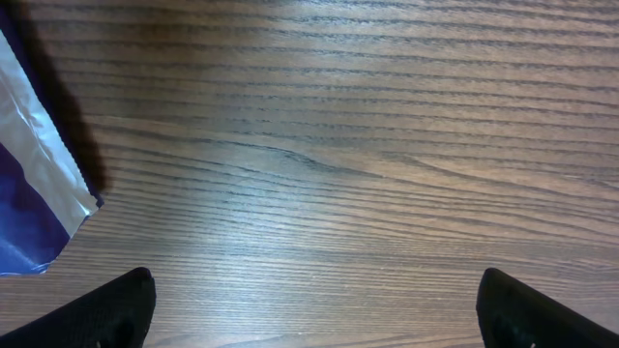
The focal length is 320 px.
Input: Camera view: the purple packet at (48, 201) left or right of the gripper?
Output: Left
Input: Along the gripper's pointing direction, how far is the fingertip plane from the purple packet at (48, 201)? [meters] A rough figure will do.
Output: 0.03 m
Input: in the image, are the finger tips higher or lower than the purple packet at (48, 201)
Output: Lower
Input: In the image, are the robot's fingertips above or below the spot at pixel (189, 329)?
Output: Above
